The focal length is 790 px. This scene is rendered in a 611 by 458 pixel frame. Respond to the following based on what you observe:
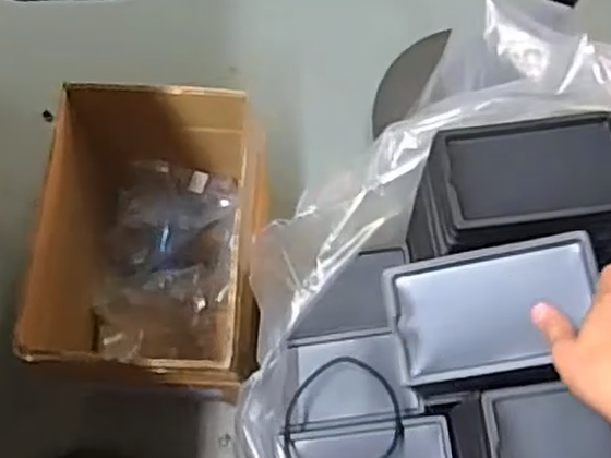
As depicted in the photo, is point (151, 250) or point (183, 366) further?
point (151, 250)

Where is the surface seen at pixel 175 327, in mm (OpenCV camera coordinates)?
(-179, 133, 1103)

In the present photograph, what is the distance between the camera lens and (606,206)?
0.656 metres

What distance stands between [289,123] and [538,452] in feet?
2.613

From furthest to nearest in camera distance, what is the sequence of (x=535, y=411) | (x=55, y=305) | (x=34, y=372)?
(x=34, y=372) → (x=55, y=305) → (x=535, y=411)

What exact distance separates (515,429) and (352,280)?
1.024ft

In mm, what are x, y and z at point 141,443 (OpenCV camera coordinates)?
(-235, 304, 1166)

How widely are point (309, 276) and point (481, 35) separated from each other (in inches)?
11.96

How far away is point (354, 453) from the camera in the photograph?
2.518 ft

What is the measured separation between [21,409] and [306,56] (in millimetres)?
675

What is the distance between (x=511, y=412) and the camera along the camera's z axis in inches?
23.52

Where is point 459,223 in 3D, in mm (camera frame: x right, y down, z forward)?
(127, -6, 650)

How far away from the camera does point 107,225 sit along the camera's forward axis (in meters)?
1.063

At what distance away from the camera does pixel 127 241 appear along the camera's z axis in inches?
43.06

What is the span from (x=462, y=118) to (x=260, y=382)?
0.325 metres

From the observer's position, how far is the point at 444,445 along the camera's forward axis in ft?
2.459

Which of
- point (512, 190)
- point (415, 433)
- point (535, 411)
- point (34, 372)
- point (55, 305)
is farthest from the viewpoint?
point (34, 372)

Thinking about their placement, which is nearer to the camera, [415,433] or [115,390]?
[415,433]

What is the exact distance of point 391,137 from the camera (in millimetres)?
749

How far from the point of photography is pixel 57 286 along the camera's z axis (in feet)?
3.032

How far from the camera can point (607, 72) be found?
0.668m

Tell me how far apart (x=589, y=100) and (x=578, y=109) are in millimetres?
19

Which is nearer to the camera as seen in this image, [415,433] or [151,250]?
[415,433]
